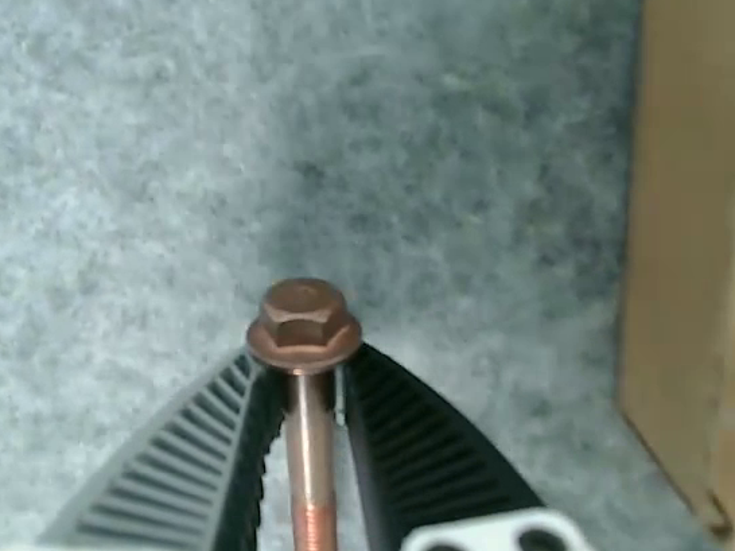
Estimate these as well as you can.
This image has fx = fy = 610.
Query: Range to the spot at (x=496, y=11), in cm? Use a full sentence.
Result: The estimated depth of the spot at (x=496, y=11) from the camera is 11.4 centimeters.
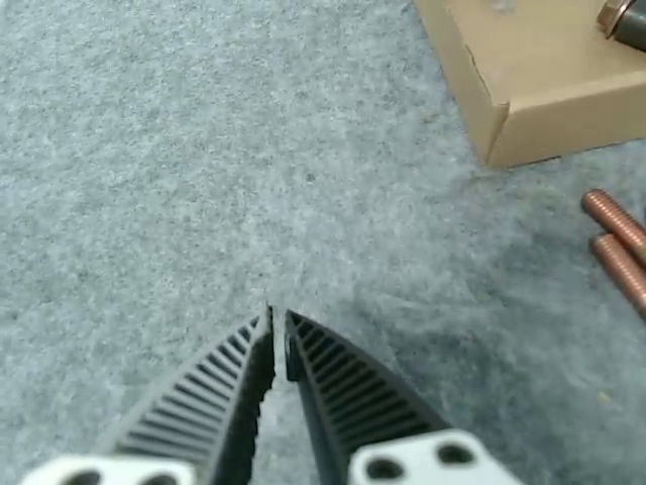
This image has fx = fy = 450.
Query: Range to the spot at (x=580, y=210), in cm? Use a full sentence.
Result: The estimated depth of the spot at (x=580, y=210) from the camera is 17.7 centimeters.
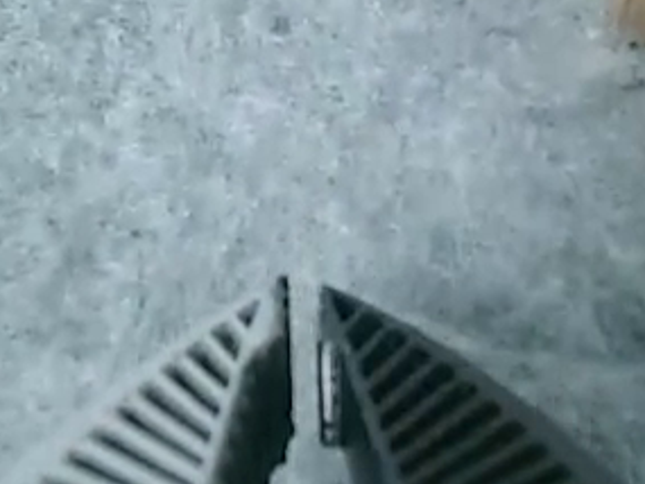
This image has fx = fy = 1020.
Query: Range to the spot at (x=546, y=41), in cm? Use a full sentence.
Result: The estimated depth of the spot at (x=546, y=41) from the camera is 18.9 centimeters.
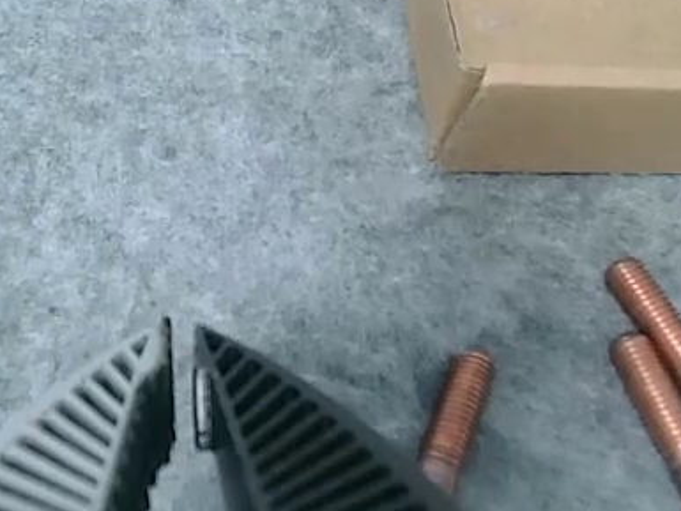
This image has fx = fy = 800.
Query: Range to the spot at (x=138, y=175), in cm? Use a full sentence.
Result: The estimated depth of the spot at (x=138, y=175) from the camera is 18.9 centimeters.
